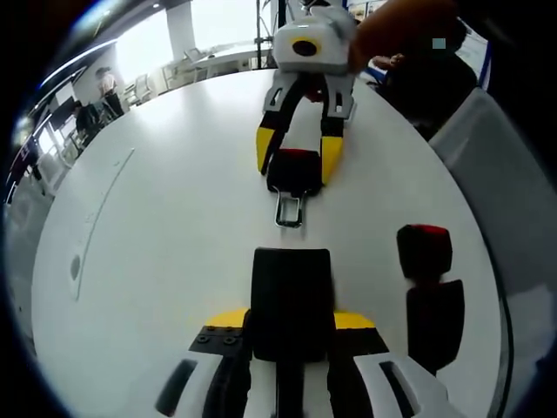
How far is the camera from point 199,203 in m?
0.176

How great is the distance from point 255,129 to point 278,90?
0.268ft

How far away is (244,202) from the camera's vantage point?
175 mm

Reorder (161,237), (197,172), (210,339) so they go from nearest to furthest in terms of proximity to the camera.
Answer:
(210,339) < (161,237) < (197,172)

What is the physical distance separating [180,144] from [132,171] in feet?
0.306

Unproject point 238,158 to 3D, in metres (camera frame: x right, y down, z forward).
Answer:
(-0.057, -0.075, 0.208)

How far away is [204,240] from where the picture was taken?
155mm

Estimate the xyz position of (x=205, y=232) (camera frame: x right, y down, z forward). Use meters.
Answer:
(-0.074, 0.011, 0.159)

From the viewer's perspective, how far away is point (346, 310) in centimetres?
12.6

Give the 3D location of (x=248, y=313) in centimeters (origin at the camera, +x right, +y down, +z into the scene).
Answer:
(-2.2, 5.3, 9.6)

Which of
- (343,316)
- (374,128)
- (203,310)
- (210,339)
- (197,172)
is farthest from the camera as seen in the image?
(374,128)

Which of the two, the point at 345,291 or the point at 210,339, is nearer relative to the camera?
the point at 210,339

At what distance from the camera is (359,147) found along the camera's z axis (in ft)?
0.729

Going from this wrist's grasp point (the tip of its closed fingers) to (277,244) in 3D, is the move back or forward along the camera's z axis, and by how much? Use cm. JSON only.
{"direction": "forward", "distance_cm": 3.8}

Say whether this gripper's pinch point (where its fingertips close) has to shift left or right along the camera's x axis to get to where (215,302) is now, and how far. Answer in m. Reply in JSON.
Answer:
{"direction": "left", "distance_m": 0.059}

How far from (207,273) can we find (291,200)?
10.1cm

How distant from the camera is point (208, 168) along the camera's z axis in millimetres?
201

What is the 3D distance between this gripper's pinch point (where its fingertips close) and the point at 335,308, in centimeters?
3.7

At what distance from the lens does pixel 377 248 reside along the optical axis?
0.496 feet

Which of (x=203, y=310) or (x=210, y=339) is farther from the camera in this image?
(x=203, y=310)

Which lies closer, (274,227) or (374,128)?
(274,227)

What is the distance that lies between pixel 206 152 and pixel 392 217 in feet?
0.780

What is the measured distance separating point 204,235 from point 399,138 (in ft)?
1.054

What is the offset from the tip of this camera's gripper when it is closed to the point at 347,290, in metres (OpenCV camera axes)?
(0.045, -0.004, 0.018)

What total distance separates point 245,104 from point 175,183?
0.209m

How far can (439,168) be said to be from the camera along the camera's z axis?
215 mm

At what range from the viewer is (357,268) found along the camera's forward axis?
0.469 feet
